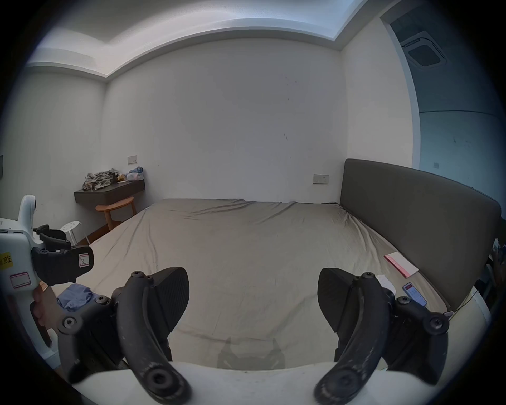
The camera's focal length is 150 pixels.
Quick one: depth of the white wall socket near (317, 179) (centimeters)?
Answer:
143.9
